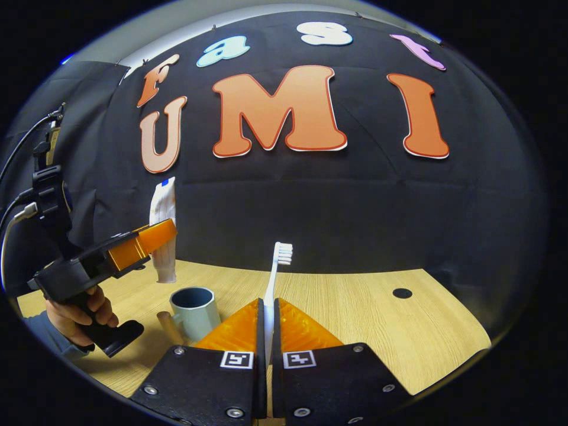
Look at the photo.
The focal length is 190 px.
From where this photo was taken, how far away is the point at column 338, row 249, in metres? Approximately 0.484 m.
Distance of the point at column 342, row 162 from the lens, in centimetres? Maybe 41.9 cm.
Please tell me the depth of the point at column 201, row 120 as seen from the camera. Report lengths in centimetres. Roughly 47.3 cm.
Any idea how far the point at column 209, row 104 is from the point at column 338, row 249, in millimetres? Looks like 606 mm.
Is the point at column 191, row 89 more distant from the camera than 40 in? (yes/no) No
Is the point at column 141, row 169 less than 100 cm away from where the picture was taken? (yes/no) Yes
